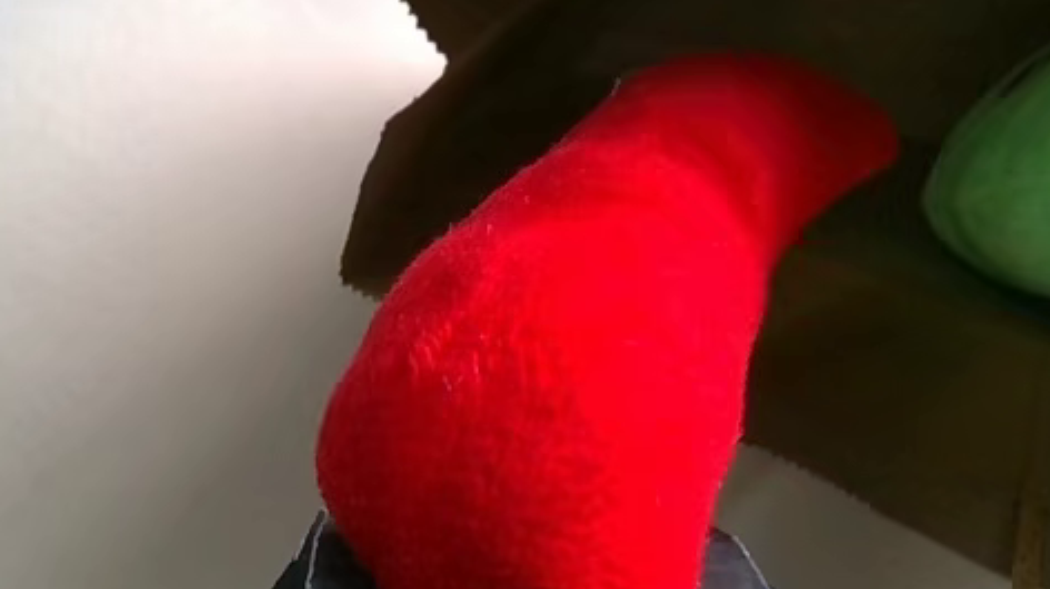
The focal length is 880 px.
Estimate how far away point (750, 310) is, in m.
0.081
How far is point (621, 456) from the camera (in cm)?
6.1
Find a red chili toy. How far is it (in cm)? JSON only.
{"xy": [575, 441], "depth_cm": 6.0}
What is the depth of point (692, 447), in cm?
6.4
